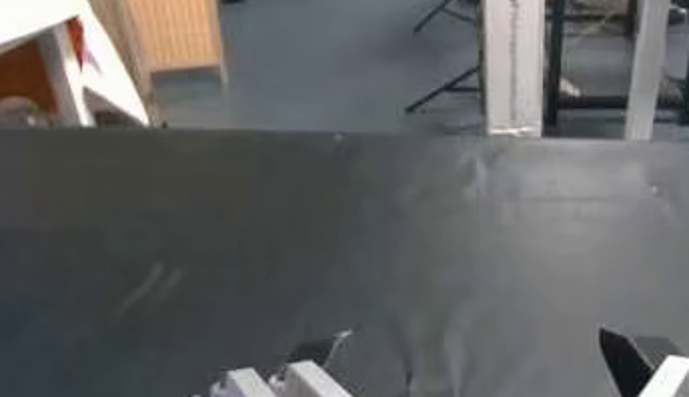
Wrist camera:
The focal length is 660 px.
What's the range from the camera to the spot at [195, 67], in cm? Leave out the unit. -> 282.5
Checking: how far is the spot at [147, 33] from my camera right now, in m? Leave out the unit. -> 2.638
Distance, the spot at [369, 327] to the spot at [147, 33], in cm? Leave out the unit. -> 245.2
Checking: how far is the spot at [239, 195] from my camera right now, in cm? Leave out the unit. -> 56.7
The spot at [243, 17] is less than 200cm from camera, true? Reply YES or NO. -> NO
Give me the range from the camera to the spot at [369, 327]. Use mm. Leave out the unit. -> 414
